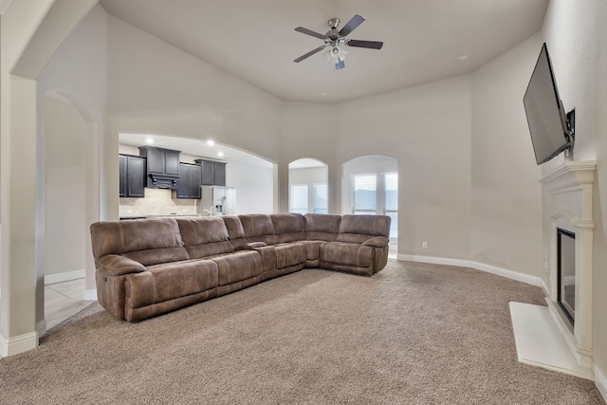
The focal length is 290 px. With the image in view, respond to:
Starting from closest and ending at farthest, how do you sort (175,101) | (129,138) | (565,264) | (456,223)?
1. (565,264)
2. (175,101)
3. (456,223)
4. (129,138)

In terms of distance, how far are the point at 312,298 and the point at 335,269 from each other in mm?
1427

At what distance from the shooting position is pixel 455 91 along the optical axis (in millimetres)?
5297

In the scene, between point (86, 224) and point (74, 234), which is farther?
point (74, 234)

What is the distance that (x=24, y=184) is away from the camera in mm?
2275

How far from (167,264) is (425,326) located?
2.82 metres

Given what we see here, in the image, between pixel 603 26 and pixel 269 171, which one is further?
pixel 269 171

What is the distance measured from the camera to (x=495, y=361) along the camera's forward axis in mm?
2057

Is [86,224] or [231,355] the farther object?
[86,224]

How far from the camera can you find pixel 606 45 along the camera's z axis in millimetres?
1750

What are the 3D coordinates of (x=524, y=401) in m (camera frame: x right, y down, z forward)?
(1.27, 1.15, 1.65)

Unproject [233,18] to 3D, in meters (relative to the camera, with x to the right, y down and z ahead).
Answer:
(-0.87, -2.29, 3.56)

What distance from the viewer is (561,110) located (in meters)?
2.22

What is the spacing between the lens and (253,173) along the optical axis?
10648mm

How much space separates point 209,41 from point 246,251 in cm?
307

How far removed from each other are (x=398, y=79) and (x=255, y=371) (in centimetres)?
533

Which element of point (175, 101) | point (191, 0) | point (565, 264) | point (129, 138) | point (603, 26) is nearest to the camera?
point (603, 26)

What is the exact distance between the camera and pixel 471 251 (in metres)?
5.10

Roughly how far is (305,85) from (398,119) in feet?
6.64

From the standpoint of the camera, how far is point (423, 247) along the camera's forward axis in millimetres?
5602

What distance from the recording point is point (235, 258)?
12.0 feet

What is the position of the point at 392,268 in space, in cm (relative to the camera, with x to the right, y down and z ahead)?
(156, 116, 502)

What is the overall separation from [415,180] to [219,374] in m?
4.98
